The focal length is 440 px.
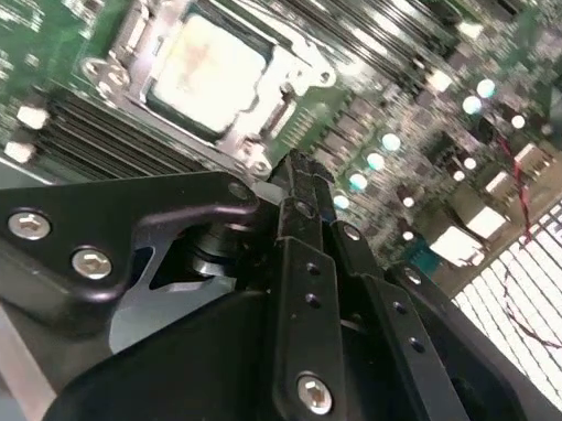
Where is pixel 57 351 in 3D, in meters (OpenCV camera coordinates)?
(-0.033, 0.021, 0.065)

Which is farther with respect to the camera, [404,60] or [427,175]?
[427,175]

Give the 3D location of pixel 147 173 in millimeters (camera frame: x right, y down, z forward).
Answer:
(-70, -19, 228)

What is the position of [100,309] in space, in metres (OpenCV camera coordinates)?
(-0.028, 0.015, 0.067)

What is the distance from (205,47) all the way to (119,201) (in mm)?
126

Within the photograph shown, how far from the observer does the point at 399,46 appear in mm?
197

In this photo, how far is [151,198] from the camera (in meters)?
0.09

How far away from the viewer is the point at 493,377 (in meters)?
0.09

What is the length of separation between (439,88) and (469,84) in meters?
0.03

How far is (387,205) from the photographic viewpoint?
24.3cm

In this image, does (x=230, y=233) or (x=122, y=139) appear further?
(x=122, y=139)

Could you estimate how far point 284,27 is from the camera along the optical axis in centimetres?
19.2

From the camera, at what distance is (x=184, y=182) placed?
0.332ft

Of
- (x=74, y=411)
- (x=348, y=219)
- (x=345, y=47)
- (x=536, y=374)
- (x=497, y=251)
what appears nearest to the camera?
(x=74, y=411)

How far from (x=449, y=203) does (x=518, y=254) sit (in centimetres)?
4.3

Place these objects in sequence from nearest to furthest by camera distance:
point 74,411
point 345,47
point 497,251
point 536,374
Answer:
point 74,411, point 536,374, point 345,47, point 497,251

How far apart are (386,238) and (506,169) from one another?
2.86 inches

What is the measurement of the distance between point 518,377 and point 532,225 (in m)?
0.14

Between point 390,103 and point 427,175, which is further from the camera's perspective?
point 427,175

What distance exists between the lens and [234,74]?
0.20m

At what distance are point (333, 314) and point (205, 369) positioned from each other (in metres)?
0.03

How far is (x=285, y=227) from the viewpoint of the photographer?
4.26 inches

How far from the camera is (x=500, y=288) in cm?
20.9
